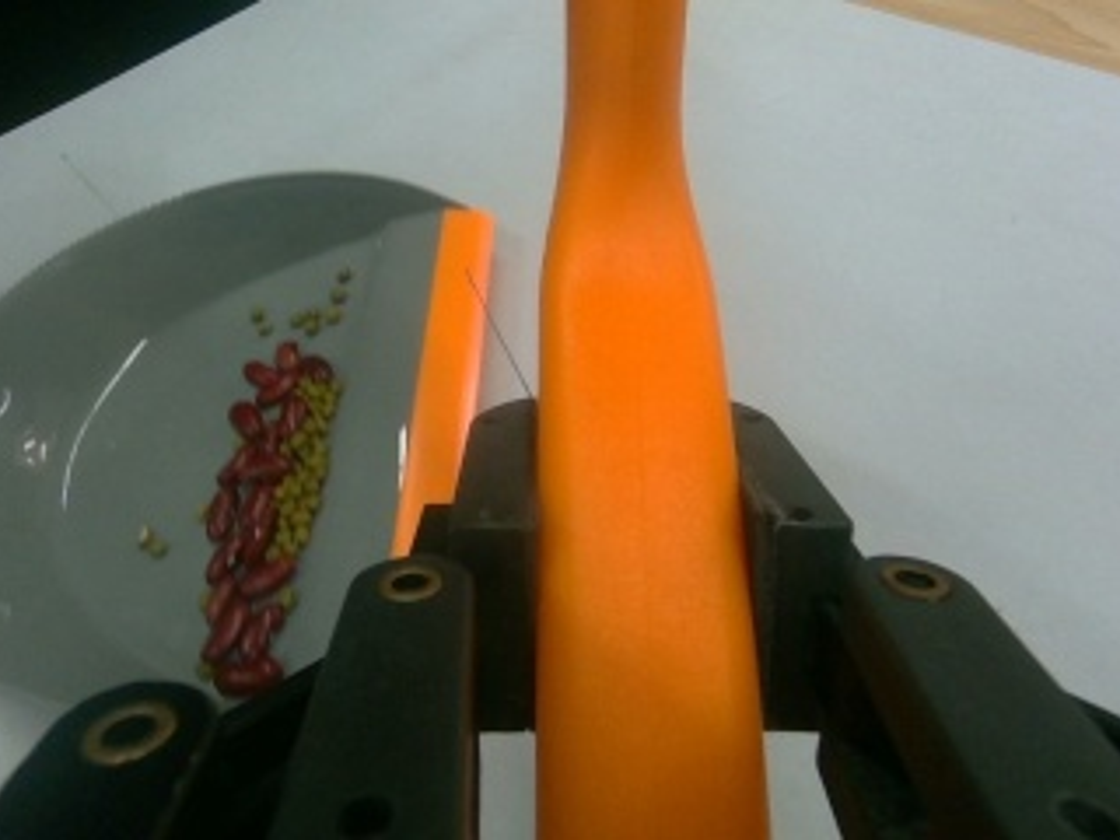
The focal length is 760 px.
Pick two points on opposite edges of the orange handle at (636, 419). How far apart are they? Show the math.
Real size ≈ 2.2 cm
Edges: (541, 424), (730, 416)
Size in the image = √((730 − 541)² + (424 − 416)²) = 189 px
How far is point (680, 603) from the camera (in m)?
0.08
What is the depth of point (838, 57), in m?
0.31
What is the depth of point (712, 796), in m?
0.07
